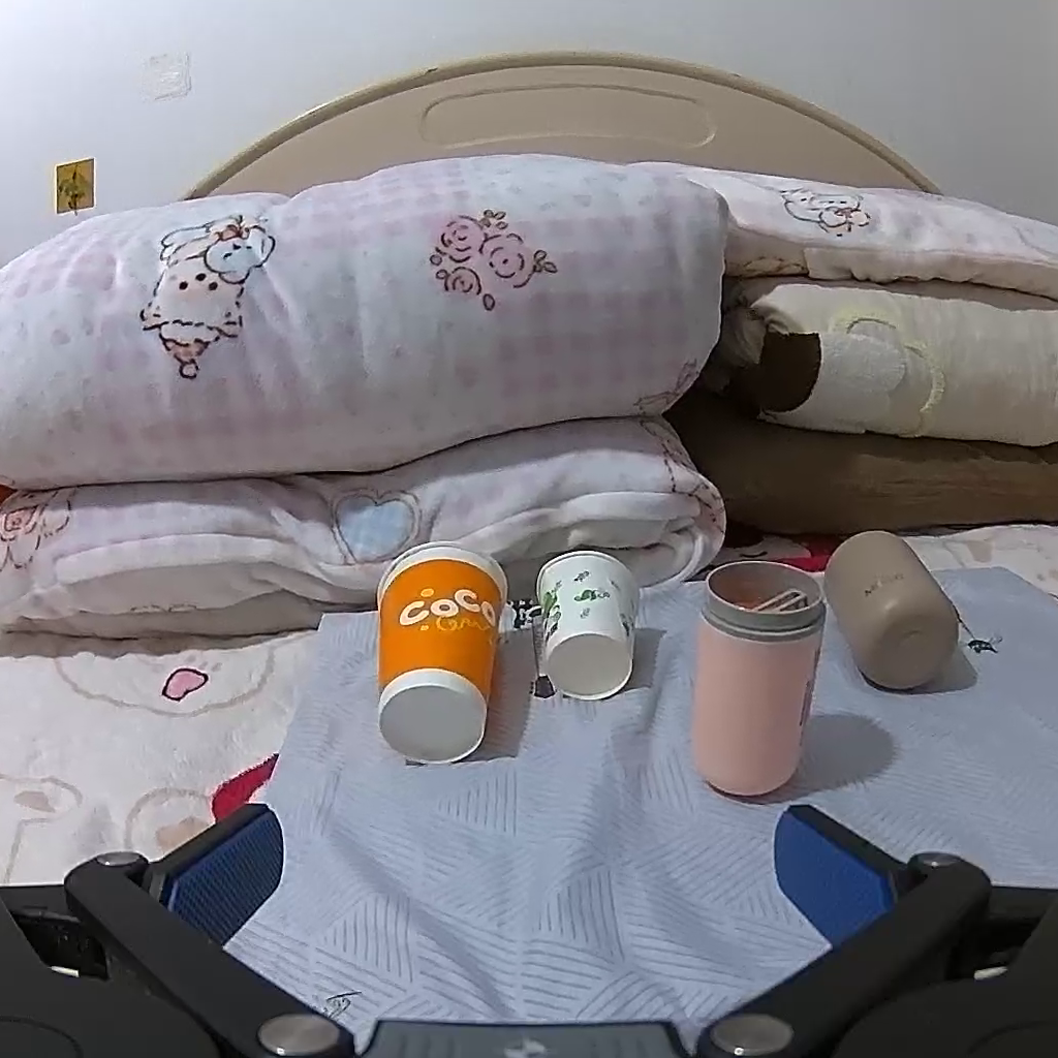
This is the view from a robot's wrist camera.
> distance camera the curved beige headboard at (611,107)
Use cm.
I'd estimate 86.9 centimeters.
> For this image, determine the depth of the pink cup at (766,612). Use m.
Somewhere near 0.335 meters.
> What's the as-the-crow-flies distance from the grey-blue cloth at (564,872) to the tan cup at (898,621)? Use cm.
25.6 centimeters
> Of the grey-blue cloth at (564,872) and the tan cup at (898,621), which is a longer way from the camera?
The tan cup, it's more distant.
